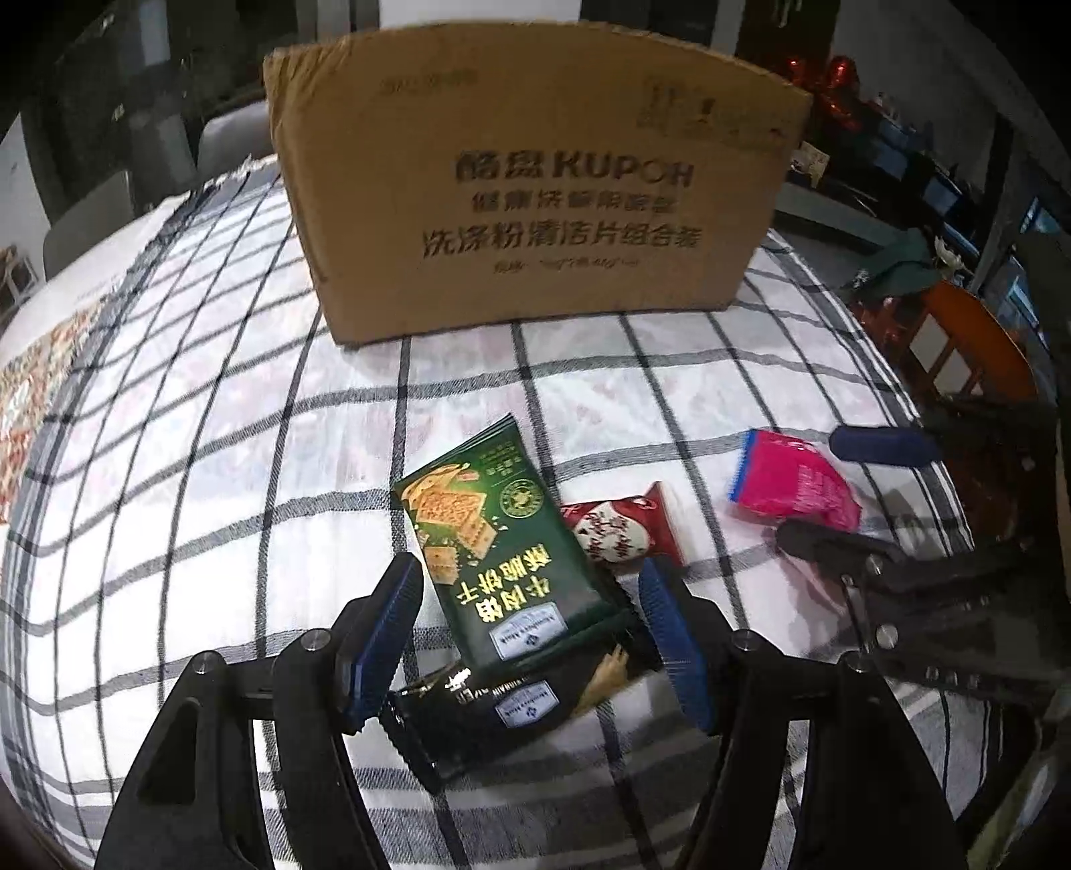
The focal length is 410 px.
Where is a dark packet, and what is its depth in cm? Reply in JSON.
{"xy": [448, 723], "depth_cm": 10.6}
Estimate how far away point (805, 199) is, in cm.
164.0
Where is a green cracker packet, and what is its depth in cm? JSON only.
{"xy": [519, 587], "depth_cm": 11.5}
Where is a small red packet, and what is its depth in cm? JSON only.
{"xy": [619, 530], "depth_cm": 13.3}
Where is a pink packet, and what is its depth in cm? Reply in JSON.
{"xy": [782, 475], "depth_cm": 14.3}
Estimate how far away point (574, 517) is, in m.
0.136
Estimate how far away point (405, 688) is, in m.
0.114
